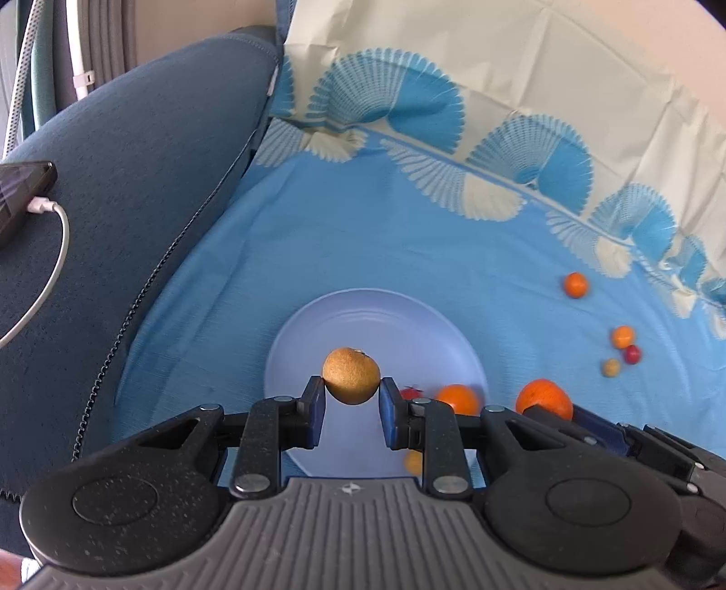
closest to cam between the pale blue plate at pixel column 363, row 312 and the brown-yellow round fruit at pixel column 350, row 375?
brown-yellow round fruit
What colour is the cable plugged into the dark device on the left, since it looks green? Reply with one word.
White
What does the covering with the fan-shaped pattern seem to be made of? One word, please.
Fabric
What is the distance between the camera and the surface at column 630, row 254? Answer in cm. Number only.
52.8
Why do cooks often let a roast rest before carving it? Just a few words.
To keep the juices in
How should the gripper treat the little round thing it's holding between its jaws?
Grip it gently so it doesn't get squashed or slip out.
